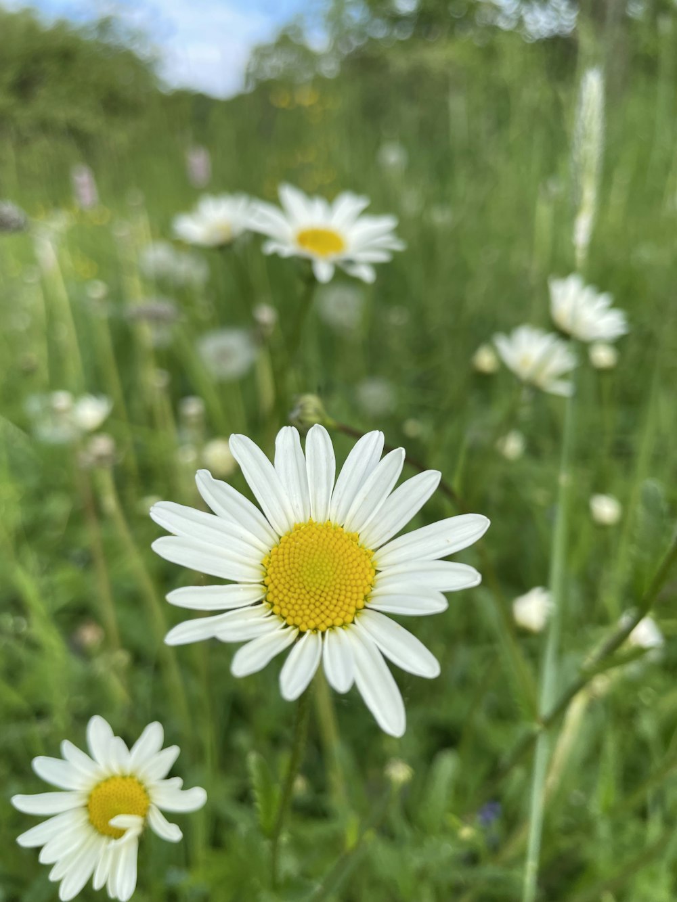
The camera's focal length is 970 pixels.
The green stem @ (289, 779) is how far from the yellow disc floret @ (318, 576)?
1 inch.
